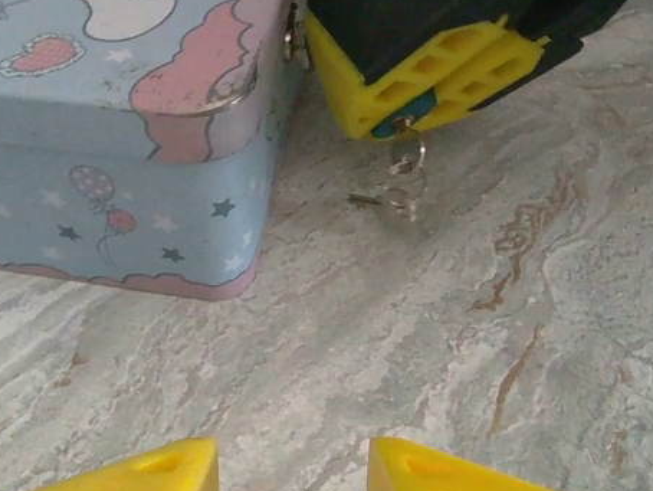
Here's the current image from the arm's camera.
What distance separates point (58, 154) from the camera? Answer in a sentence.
The distance from the camera to point (58, 154) is 13.0 cm.
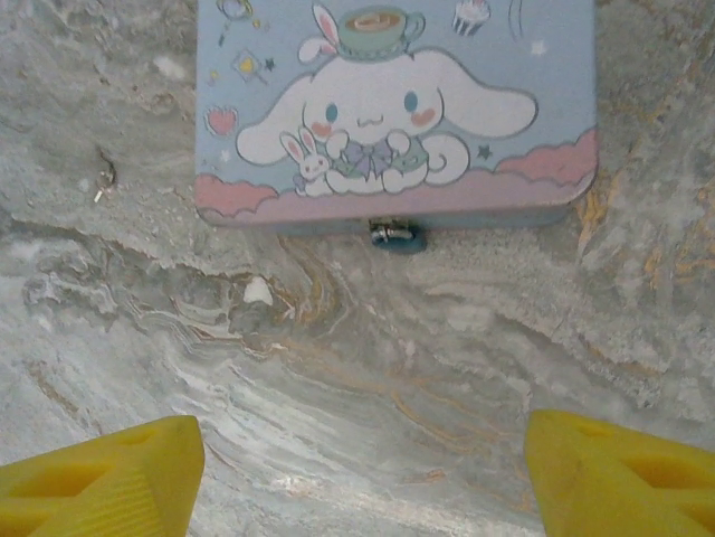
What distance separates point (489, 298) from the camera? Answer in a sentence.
The distance from the camera to point (489, 298) is 23.2 cm.
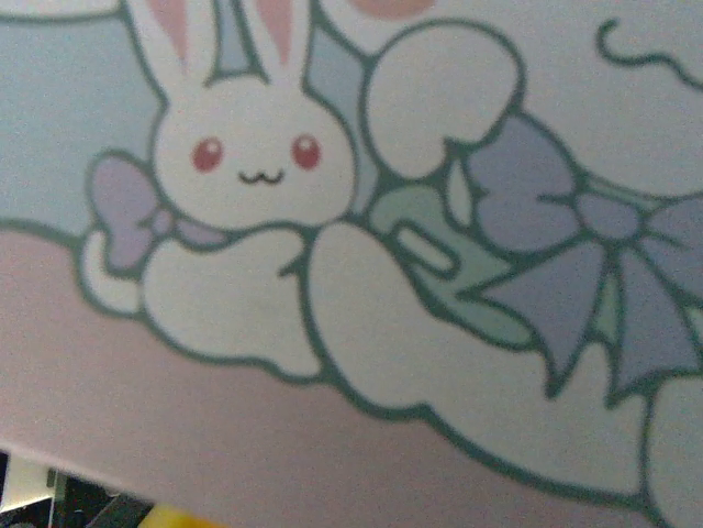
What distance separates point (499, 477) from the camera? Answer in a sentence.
The distance from the camera to point (499, 477) is 5.1 cm.
